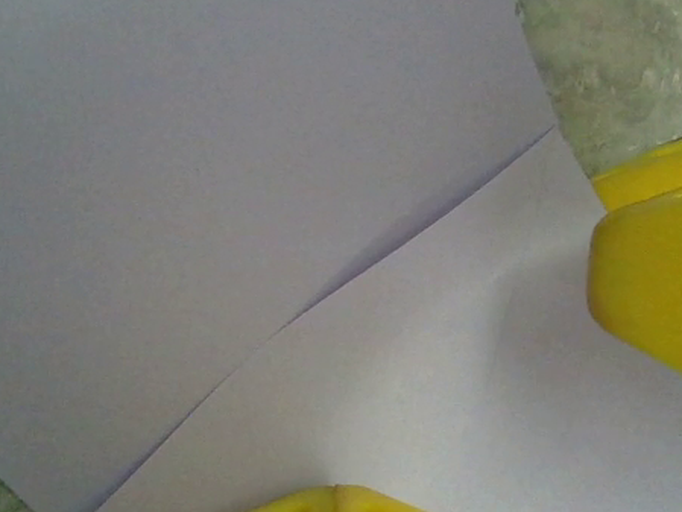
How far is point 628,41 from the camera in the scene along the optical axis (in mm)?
127

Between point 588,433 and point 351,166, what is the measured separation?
82mm

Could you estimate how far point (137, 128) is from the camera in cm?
7.1

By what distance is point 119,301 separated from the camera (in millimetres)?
71

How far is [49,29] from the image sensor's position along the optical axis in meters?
0.07

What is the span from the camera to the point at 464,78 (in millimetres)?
101

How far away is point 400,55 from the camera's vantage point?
0.09 metres

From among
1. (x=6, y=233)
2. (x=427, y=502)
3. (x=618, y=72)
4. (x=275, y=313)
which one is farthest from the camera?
(x=618, y=72)

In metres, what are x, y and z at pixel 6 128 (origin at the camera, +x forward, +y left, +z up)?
(0.063, 0.036, 0.014)

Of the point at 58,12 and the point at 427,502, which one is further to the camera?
the point at 427,502

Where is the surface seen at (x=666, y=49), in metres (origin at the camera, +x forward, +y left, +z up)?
(0.136, -0.072, 0.045)

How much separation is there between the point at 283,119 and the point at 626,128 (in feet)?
0.28

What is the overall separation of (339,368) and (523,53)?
0.07 meters

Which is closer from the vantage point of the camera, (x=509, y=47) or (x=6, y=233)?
(x=6, y=233)

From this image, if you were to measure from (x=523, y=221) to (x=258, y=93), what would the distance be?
0.06 metres

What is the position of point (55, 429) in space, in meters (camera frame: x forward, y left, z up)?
(0.068, 0.034, -0.020)

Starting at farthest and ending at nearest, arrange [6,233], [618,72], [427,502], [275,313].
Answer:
[618,72]
[427,502]
[275,313]
[6,233]

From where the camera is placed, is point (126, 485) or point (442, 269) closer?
point (126, 485)

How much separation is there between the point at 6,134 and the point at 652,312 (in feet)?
0.26

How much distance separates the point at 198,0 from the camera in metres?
0.07

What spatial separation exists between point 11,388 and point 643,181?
0.10 meters

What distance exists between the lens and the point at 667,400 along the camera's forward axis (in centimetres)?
14.0

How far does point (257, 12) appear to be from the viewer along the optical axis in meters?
0.08
